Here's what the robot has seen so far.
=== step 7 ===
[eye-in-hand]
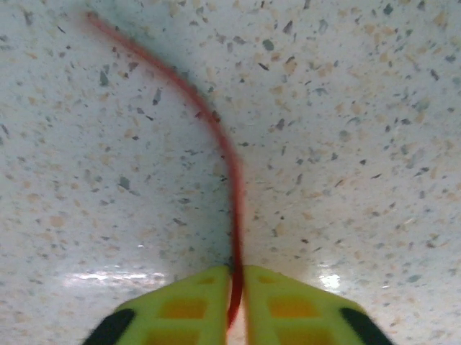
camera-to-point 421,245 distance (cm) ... 8.9
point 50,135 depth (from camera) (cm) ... 8.5
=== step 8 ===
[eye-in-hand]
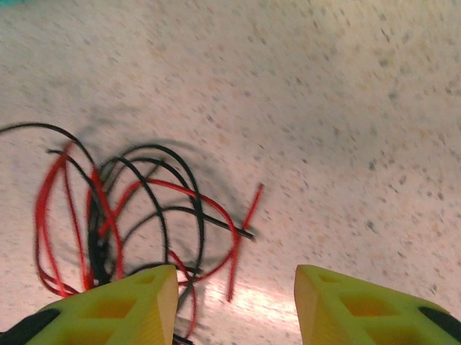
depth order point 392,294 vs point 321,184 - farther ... point 321,184
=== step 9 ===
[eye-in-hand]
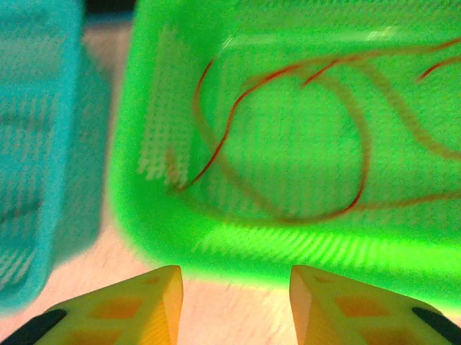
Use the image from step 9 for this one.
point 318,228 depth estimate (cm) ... 25.8
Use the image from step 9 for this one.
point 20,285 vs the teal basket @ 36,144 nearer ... point 20,285
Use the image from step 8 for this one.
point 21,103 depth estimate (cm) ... 24.5
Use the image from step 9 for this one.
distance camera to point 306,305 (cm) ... 7.4
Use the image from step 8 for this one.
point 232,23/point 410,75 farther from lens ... point 232,23
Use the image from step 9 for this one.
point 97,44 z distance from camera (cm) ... 34.7
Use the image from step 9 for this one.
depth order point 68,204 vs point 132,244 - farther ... point 68,204
